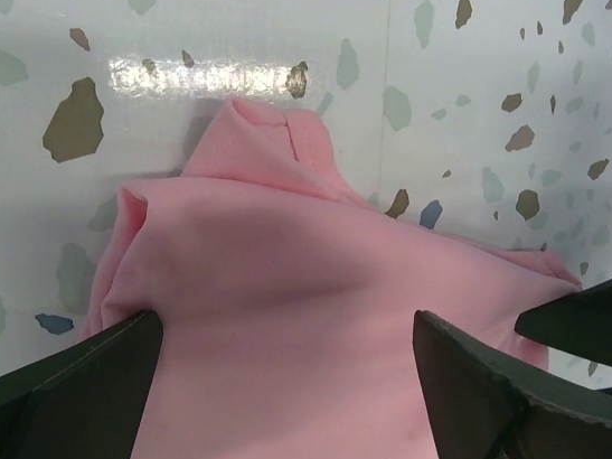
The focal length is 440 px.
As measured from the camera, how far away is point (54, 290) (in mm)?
136

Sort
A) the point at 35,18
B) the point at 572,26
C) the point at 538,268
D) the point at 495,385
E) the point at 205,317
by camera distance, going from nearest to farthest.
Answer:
the point at 495,385 → the point at 35,18 → the point at 205,317 → the point at 572,26 → the point at 538,268

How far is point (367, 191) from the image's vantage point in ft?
0.601

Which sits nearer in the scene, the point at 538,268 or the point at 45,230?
the point at 45,230

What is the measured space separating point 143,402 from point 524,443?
0.346 ft

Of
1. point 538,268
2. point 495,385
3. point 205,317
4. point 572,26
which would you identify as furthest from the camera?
point 538,268

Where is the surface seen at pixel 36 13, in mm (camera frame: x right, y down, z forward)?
(-72, -57, 117)

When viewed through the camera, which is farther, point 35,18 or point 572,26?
point 572,26

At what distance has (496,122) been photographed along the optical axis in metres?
0.208

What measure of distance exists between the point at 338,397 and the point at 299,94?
0.121m

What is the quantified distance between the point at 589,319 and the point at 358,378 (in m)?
0.139

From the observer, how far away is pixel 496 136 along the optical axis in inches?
8.29

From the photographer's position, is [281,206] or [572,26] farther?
[572,26]

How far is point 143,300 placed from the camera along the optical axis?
5.37 inches

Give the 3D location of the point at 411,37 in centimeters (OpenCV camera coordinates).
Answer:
(4.2, -7.6, 17.4)

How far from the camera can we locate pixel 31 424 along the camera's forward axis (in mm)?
77

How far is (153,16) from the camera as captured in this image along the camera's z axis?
0.428 ft

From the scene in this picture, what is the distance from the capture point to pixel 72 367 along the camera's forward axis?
9.2 cm

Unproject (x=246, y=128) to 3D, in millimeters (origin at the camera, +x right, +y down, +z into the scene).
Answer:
(-19, -32, 141)

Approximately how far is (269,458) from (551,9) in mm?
237

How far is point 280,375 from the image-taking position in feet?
0.538

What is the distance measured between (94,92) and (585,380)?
1.223 ft

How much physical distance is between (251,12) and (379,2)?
0.051m
